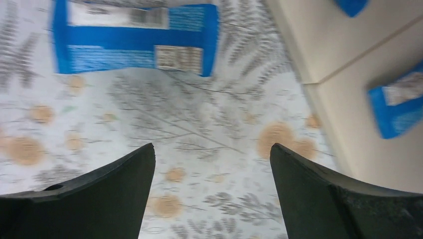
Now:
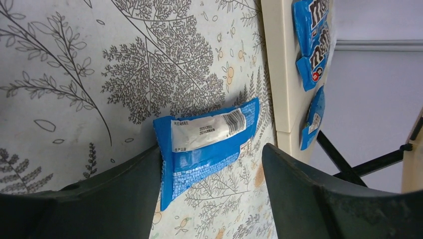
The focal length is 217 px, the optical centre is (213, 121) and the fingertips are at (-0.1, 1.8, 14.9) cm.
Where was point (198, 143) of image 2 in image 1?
[87, 21]
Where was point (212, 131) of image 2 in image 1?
[105, 14]
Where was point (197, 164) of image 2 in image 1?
[89, 42]
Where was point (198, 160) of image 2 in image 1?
[89, 38]
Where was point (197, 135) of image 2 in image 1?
[87, 13]
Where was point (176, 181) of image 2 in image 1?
[70, 53]
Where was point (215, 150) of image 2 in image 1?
[109, 34]
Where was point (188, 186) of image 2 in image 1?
[87, 66]
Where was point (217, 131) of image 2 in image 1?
[111, 16]
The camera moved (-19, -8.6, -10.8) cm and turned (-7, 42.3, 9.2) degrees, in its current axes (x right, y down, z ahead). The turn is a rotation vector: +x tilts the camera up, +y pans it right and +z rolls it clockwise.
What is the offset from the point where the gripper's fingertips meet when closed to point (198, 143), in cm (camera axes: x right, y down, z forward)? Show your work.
Match in image 1: (87, 21)
Lens distortion: small
Without the rotation = (87, 21) rotated by (7, -42.3, -9.2) degrees = (-696, -193)
Shift in x = -696 − 198 = -894 px
Pixels from centre = -696 − 213 = -909 px
Depth = (focal length × move right − pixels from centre × move ahead) / shift = (217 × (-19) − (-909) × (-10.8)) / (-894) = (-4123 − 9817.2) / (-894) = -13940.2 / (-894) = 15.6 cm
Right of the camera = (x − centre x) × depth / focal length = (198 − 213) × 15.6 / 217 = -1.1 cm
Down from the camera = (y − centre y) × depth / focal length = (143 − 121) × 15.6 / 217 = 1.6 cm
Offset = (right, down, depth) − fingertips = (-1.1, 1.6, 15.6) − (-0.1, 1.8, 14.9) = (-1.0, -0.2, 0.7) cm
Would closing now pinch that exact spot? maybe
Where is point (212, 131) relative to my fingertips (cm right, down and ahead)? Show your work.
Match in image 1: (105, 14)
Lens distortion: small
Without the rotation = (105, 14) rotated by (7, -42.3, -9.2) degrees = (-519, -177)
Shift in x = -519 − 212 = -731 px
Pixels from centre = -519 − 213 = -732 px
Depth = (focal length × move right − pixels from centre × move ahead) / shift = (217 × (-19) − (-732) × (-10.8)) / (-731) = (-4123 − 7905.6) / (-731) = -12028.6 / (-731) = 16.5 cm
Right of the camera = (x − centre x) × depth / focal length = (212 − 213) × 16.5 / 217 = -0.1 cm
Down from the camera = (y − centre y) × depth / focal length = (131 − 121) × 16.5 / 217 = 0.8 cm
Offset = (right, down, depth) − fingertips = (-0.1, 0.8, 16.5) − (-0.1, 1.8, 14.9) = (0.0, -1.0, 1.6) cm
Would closing now pinch that exact spot? no
